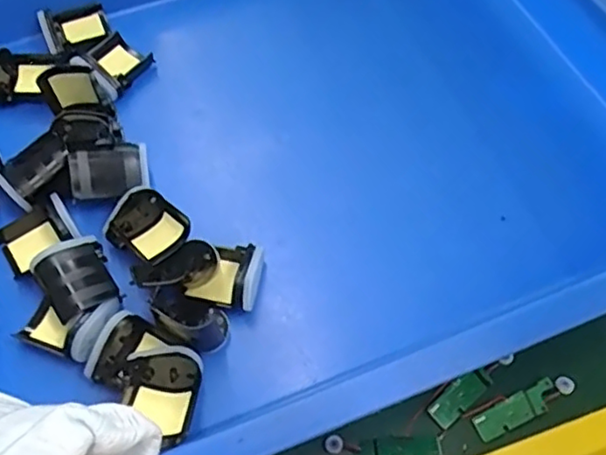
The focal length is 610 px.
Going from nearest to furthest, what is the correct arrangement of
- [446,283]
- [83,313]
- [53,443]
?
1. [53,443]
2. [83,313]
3. [446,283]

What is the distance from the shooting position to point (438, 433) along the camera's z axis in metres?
0.291

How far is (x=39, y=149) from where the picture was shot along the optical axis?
1.110ft

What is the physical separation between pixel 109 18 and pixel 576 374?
1.173 feet

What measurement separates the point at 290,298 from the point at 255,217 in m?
0.052

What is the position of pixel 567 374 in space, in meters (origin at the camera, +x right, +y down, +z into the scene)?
(0.130, 0.072, 0.303)

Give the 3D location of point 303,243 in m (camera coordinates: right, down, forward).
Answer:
(0.000, 0.009, 0.343)

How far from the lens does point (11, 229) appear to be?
330 mm

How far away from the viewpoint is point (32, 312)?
0.316m

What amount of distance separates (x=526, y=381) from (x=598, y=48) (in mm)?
213

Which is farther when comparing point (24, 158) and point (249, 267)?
point (24, 158)

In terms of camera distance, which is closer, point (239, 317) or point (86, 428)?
point (86, 428)

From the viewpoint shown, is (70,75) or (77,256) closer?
(77,256)

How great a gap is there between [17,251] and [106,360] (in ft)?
0.301

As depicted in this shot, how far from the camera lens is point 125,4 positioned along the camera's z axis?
412mm

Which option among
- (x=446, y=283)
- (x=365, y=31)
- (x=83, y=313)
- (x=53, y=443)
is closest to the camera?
(x=53, y=443)

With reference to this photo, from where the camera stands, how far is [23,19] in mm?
390

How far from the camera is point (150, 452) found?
0.229 metres

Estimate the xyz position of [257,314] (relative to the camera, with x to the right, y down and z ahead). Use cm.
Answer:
(-2.4, 4.5, 31.7)

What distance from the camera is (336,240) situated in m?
0.346

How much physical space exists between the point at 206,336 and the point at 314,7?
0.253 meters

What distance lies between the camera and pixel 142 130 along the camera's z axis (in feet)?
1.212
